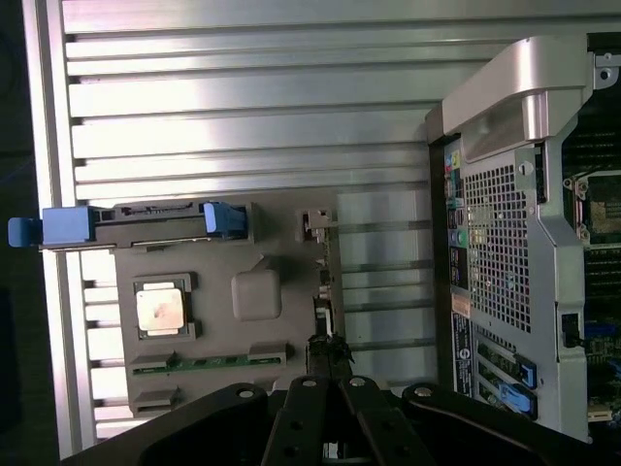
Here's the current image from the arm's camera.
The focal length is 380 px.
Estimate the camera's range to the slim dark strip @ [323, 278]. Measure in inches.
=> 12.2 in
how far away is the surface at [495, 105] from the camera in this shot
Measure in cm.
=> 24.2 cm
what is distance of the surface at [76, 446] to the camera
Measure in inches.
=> 14.9 in
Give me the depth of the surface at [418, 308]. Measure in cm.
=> 38.4 cm
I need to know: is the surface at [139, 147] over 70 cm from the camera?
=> no
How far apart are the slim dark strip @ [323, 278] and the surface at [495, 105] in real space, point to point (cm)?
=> 17.2 cm
